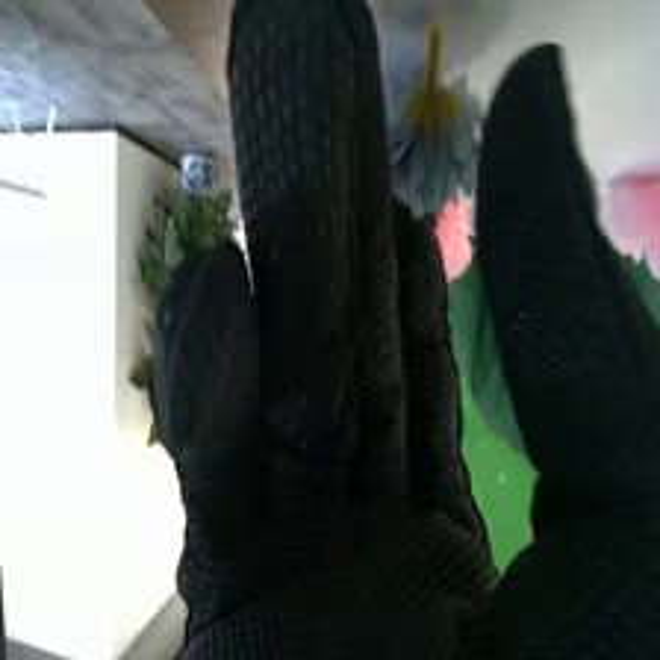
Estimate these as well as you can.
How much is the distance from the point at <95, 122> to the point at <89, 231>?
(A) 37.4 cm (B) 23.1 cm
A
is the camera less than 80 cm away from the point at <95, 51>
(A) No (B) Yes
A
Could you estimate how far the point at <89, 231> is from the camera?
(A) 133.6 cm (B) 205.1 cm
B
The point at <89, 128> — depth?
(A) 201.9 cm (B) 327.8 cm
A
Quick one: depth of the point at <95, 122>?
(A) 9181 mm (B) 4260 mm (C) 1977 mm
C
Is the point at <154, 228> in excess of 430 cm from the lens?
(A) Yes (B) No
B
